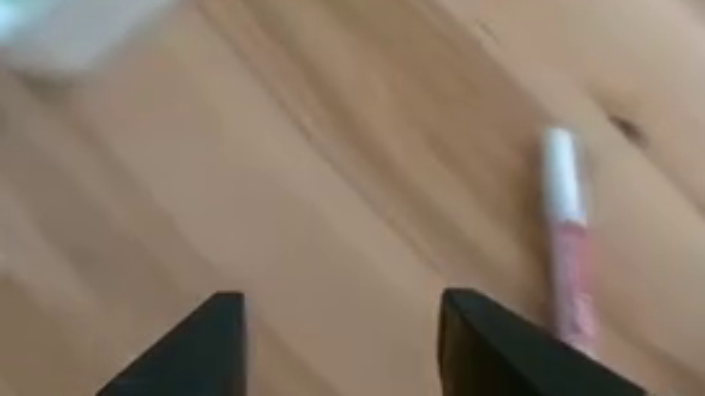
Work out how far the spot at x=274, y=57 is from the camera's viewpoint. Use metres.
Approximately 0.276 m.

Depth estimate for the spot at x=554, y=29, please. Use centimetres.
Approximately 28.4 cm.

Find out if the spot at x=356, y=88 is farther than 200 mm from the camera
Yes.

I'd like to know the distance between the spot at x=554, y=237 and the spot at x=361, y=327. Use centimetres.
Approximately 6.8 cm.

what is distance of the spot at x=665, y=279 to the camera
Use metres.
Approximately 0.280 m.

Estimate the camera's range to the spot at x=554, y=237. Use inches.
Approximately 10.9 in.

